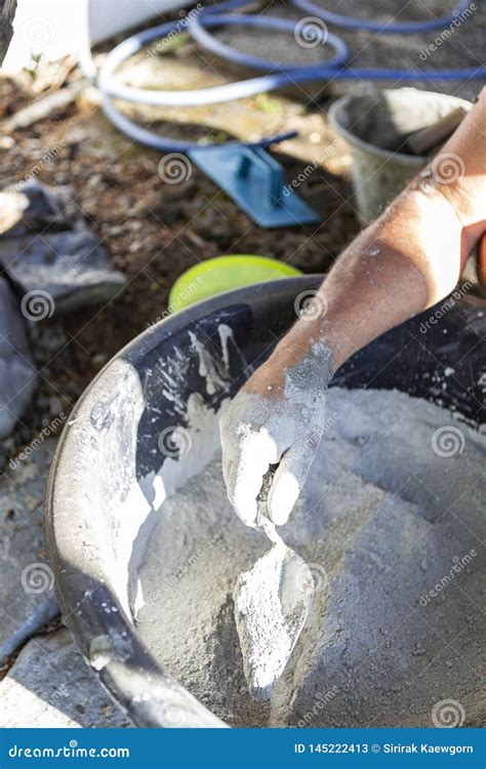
Pick the farther one: the metal bucket @ (386, 139) or the green plastic bowl @ (225, 277).
=> the metal bucket
What distance is the metal trowel @ (270, 606) from the camera at?
=> 4.0 ft
